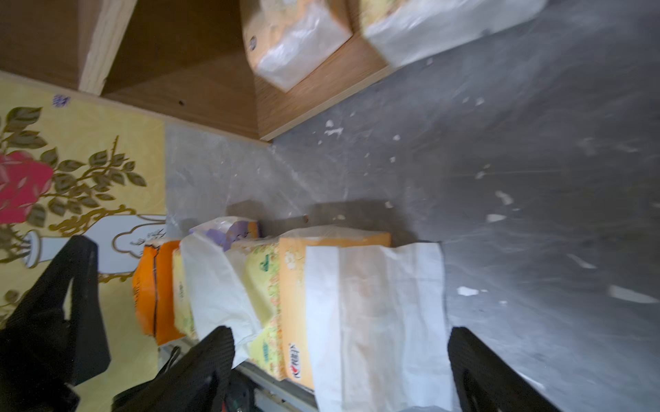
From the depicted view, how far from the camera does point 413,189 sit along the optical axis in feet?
0.637

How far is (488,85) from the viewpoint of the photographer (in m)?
0.163

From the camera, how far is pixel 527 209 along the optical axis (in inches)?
5.90

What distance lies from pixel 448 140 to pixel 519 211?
2.60 inches

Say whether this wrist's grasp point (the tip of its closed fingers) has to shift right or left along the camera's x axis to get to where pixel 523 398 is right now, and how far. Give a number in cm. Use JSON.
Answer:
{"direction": "right", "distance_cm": 4.9}

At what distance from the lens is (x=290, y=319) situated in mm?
196

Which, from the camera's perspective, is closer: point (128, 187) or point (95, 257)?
point (95, 257)

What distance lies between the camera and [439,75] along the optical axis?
0.597 feet

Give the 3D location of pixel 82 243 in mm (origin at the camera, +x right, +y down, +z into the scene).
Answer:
(-154, 21, 140)

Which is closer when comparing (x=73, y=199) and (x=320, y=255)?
(x=320, y=255)

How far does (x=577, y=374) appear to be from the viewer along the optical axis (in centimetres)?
13.6

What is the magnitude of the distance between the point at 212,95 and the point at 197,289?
188mm

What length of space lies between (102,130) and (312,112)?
0.553 metres

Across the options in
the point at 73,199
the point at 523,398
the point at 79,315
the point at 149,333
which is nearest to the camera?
the point at 523,398

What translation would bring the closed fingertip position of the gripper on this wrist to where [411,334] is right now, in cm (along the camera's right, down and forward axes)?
(5.9, 4.5, 9.1)

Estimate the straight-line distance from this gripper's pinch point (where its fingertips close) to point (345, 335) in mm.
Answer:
76

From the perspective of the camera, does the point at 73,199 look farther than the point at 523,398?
Yes

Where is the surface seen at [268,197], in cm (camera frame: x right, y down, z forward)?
(-9.1, -1.2, 30.8)

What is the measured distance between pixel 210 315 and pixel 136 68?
0.717 feet

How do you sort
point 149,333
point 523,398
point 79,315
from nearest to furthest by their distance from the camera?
point 523,398 < point 79,315 < point 149,333

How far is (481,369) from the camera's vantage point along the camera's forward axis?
0.249 feet

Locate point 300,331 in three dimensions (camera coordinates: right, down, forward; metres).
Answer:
(-0.030, 0.094, 0.188)

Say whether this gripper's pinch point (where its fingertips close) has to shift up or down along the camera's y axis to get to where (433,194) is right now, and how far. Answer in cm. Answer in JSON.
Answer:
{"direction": "up", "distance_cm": 6.0}

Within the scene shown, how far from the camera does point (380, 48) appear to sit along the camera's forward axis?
158 mm

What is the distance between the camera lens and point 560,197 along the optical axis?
0.141m

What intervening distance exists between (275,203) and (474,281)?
0.749 feet

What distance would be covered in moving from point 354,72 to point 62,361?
0.897 ft
